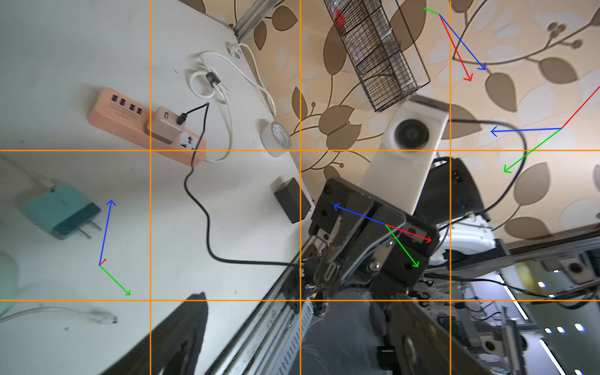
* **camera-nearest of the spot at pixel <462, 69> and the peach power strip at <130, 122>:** peach power strip at <130, 122>
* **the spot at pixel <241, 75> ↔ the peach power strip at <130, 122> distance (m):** 0.423
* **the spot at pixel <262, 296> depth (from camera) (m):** 0.423
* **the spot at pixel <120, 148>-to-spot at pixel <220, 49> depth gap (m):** 0.300
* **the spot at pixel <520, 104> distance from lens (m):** 0.521
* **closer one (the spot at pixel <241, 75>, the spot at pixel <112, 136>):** spot at pixel <112, 136>
